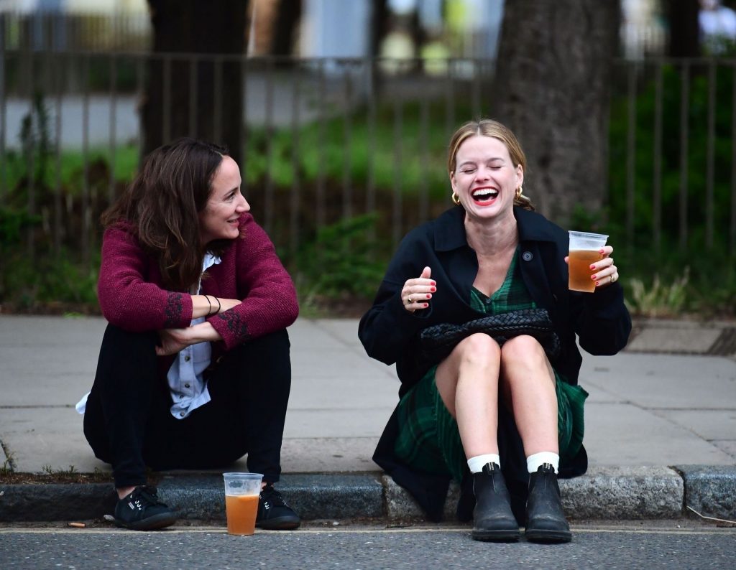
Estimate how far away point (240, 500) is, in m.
7.215
